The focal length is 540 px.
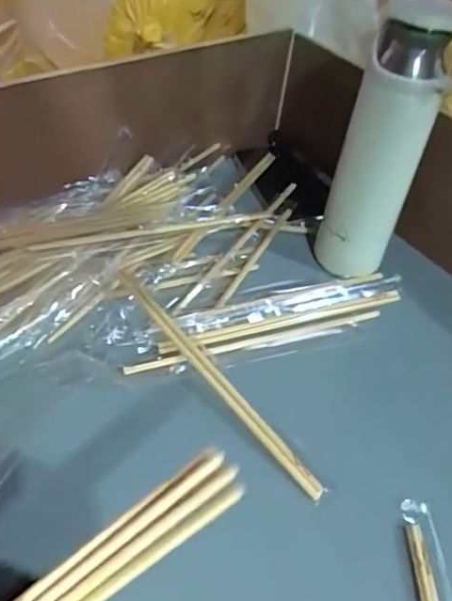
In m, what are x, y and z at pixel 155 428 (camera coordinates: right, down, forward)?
(-0.052, 0.095, 0.407)

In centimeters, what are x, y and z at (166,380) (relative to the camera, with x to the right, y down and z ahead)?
(-4.7, 6.3, 42.8)

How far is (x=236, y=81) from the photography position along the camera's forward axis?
58.8cm

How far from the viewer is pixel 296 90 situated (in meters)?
0.654

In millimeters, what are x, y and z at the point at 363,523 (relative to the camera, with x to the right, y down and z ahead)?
(94, 152, 377)

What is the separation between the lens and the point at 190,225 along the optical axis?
0.517 meters

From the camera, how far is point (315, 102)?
2.239 ft

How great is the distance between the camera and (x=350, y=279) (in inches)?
20.69

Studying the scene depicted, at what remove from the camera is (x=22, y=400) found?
1.338 ft

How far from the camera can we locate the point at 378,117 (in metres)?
0.428

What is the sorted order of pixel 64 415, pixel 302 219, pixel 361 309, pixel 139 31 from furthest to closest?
pixel 139 31
pixel 302 219
pixel 361 309
pixel 64 415

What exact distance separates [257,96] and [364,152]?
0.740ft

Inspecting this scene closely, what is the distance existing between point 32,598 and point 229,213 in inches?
15.38

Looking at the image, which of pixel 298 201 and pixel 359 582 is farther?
pixel 298 201

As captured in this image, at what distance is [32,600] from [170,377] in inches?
8.27

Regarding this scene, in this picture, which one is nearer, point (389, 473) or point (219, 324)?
point (389, 473)

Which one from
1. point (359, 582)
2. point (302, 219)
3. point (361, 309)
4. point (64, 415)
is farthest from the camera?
point (302, 219)

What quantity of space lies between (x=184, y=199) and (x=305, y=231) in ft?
0.453

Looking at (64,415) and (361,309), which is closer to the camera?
(64,415)

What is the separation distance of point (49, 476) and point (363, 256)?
334 millimetres

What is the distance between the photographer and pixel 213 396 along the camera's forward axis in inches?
16.38

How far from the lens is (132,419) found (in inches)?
16.07

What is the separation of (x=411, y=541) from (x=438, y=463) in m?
0.060
